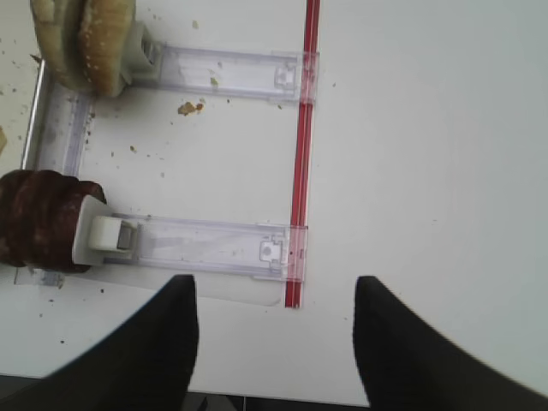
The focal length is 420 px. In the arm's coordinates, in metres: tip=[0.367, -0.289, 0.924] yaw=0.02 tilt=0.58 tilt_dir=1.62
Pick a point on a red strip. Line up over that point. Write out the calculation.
Red strip: at (294, 287)
Where the gripper would land: (277, 290)
Offset right in the picture ≈ 0.011 m
Offset up in the picture ≈ 0.002 m
Picture right, in the arm's axes = (cos(yaw), sin(yaw)) = (cos(0.02), sin(0.02)) = (1.000, 0.020)
Picture up, in the arm's axes = (-sin(yaw), cos(yaw)) = (-0.020, 1.000)
Move = offset right × picture right + offset up × picture up = 0.011 × (1.000, 0.020) + 0.002 × (-0.020, 1.000) = (0.011, 0.002) m
New position = tip + move = (0.367, -0.289) + (0.011, 0.002) = (0.378, -0.287) m
Distance to move = √(0.011² + 0.002²) = 0.011 m
Lined up before the move (within 0.02 m)? 0.011 < 0.02, so yes
